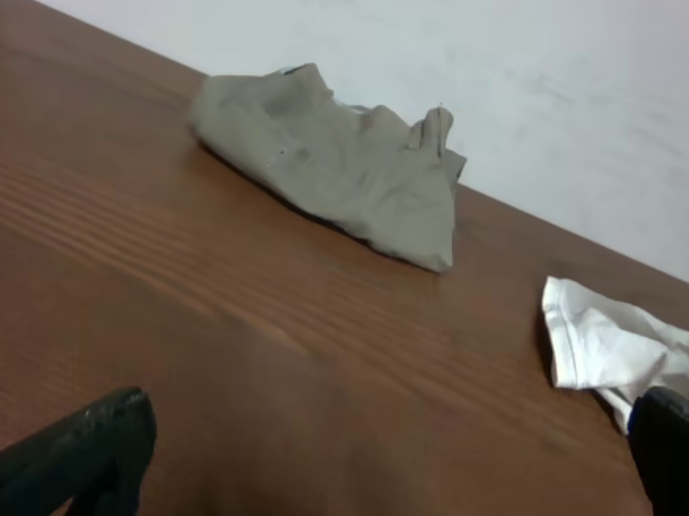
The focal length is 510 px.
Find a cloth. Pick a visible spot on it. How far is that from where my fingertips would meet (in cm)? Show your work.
Where the fingertips would meet: at (390, 415), depth ≈ 9.5 cm
Cloth: at (363, 168), depth ≈ 46.3 cm
Ahead = object depth - fingertip depth = 46.3 - 9.5 = 36.8 cm
Right of the fingertips ≈ -2.8 cm
Down from the fingertips ≈ -9.4 cm
Total distance = √(ahead² + right² + down²) = √(36.8² + (-2.8)² + (-9.4)²) = 38.1 cm
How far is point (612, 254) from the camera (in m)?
0.634
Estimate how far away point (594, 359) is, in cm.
38.3
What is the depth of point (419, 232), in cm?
44.8
